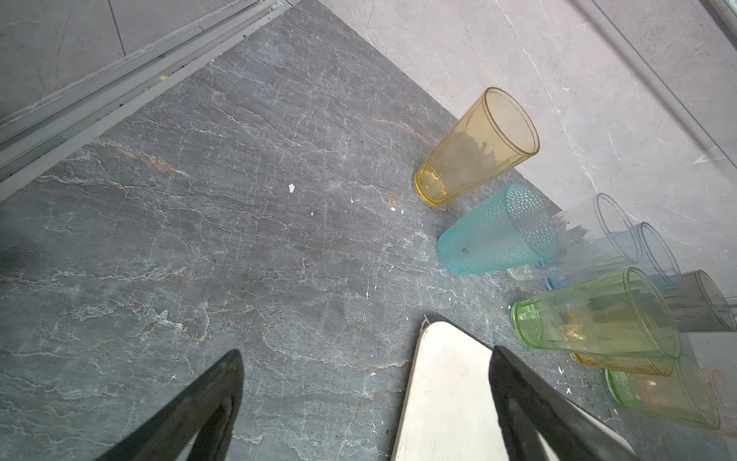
Query: If this photo were printed on thin paper and viewed from the printed side, on which side would the amber tumbler seen at <492, 140> be: left or right?
Result: right
Query: Would a gripper entering from the right border of the photo reach the teal tumbler seen at <505, 236> sooner than one entering from the left border?
Result: yes
Query: Mirror this picture across its vertical midline: is the amber tumbler seen at <492, 140> now left or right of centre?
Result: left
